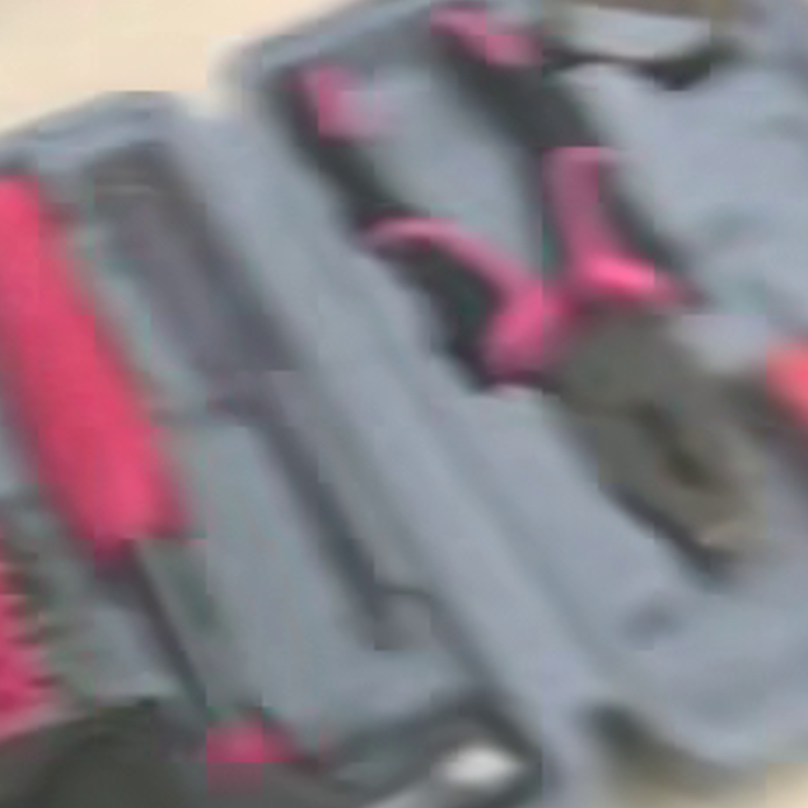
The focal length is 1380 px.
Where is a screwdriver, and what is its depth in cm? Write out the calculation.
Position in the image: (71, 386)
Opposite edges: (54, 504), (165, 452)
Size in pixels = √((165 - 54)² + (504 - 452)²) = 123 px
True size ≈ 2.1 cm
Distance from the camera = focal length × true size / size in pixels = 1380 × 2.1 / 123 = 23.6 cm
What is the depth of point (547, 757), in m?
0.217
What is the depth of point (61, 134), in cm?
28.4
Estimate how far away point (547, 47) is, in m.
0.311
